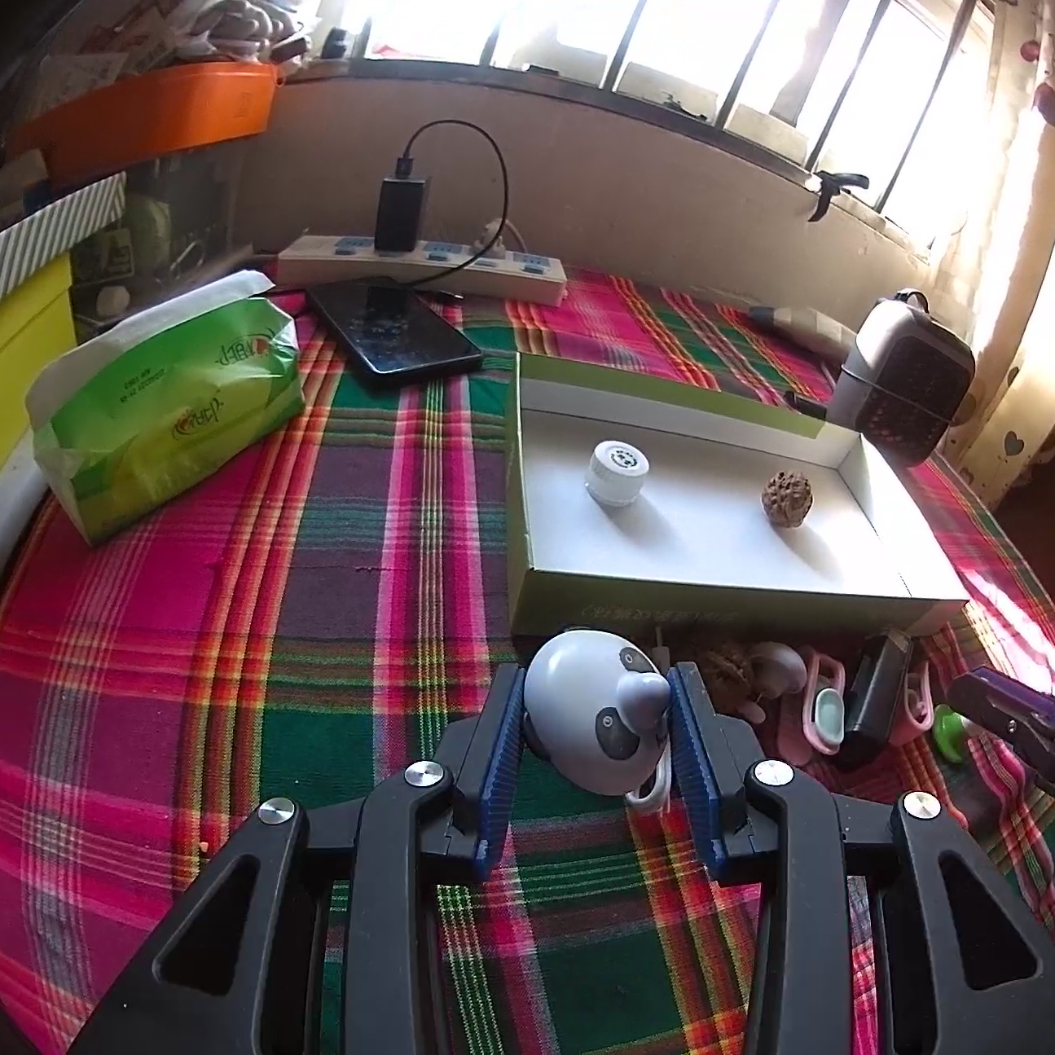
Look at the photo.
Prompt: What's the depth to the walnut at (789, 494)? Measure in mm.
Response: ~249 mm

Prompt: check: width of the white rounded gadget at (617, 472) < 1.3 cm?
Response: No

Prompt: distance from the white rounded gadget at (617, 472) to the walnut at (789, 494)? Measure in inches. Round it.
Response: ~4 in

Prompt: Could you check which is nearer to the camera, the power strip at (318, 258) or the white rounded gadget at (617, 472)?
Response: The white rounded gadget

